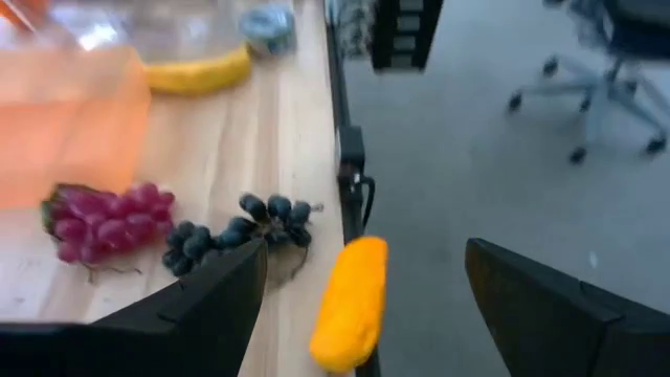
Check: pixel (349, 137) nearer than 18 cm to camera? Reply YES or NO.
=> NO
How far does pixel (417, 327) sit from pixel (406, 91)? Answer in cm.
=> Approximately 112.9 cm
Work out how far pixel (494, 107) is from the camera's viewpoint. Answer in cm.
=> Approximately 164.9 cm
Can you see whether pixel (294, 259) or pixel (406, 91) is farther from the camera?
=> Pixel (406, 91)
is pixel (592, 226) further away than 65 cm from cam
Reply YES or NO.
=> YES
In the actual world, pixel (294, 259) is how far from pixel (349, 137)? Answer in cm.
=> Approximately 13.1 cm
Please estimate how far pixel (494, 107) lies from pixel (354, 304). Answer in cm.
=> Approximately 165.9 cm
